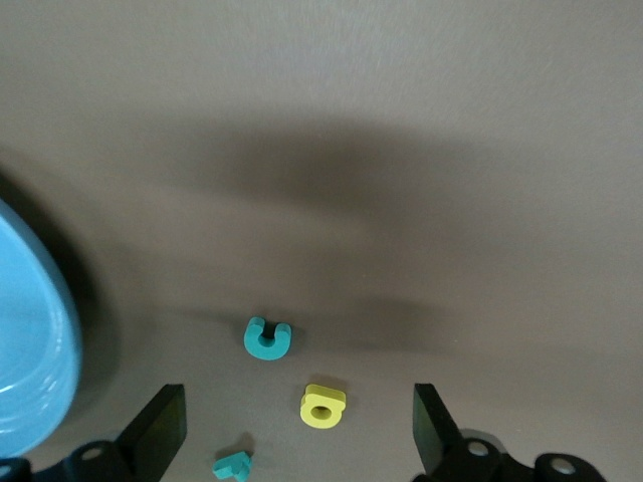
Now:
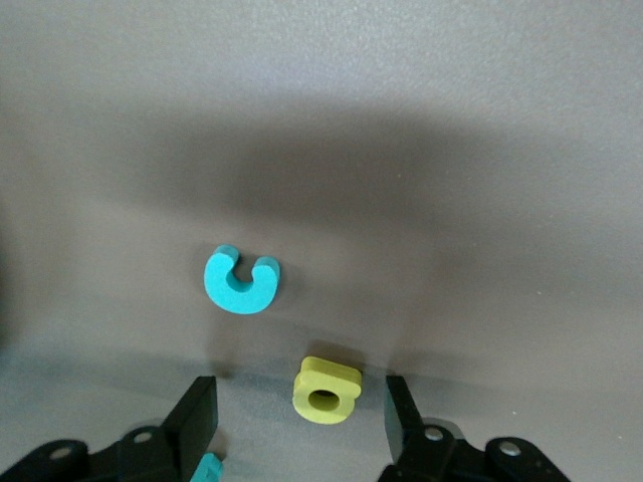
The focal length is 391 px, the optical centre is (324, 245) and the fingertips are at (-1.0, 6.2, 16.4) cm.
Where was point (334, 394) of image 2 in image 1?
[328, 408]
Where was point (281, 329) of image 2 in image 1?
[293, 368]
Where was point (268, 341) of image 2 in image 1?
[284, 375]
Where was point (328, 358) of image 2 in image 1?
[323, 385]
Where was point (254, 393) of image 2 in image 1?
[274, 409]
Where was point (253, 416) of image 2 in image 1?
[273, 425]
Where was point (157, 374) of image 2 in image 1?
[209, 398]
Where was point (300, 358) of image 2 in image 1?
[305, 385]
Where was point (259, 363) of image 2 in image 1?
[278, 388]
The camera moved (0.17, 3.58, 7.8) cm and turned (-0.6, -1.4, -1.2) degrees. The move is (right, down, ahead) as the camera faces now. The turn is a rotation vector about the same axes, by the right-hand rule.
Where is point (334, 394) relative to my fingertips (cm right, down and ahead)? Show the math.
In image 1: (328, 408)
Lens distortion: small
With the camera's turn undone = (328, 408) rotated by (0.6, 1.4, 1.2) degrees = (334, 403)
Shift in y = 403 - 394 = 9 px, too small to triangulate
Depth by eye ≈ 15.9 cm
Right of the camera = (x - centre x) * depth / focal length = (334 - 324) * 15.9 / 391 = 0.4 cm
Down from the camera = (y - centre y) * depth / focal length = (394 - 245) * 15.9 / 391 = 6.1 cm
From the fingertips = (right, down, depth) - fingertips = (0.4, 6.1, 15.9) - (-1.0, 6.2, 16.4) = (1.4, -0.1, -0.5) cm
Between the fingers? yes
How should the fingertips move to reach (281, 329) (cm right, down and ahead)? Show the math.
In image 1: (293, 368)
Lens distortion: small
With the camera's turn undone = (293, 368) rotated by (0.6, 1.4, 1.2) degrees = (300, 363)
Shift in y = 363 - 329 = 34 px
Pixels from centre = 363 - 245 = 118 px
Depth = (focal length * move down - pixels from centre * move ahead) / shift = (391 * 3.58 - 118 * 7.8) / 34 = (1399.78 - 920.4) / 34 = 479.38 / 34 = 14.1 cm
Right of the camera = (x - centre x) * depth / focal length = (281 - 324) * 14.1 / 391 = -1.6 cm
Down from the camera = (y - centre y) * depth / focal length = (329 - 245) * 14.1 / 391 = 3.0 cm
From the fingertips = (right, down, depth) - fingertips = (-1.6, 3.0, 14.1) - (-1.0, 6.2, 16.4) = (-0.6, -3.2, -2.3) cm
Between the fingers? no
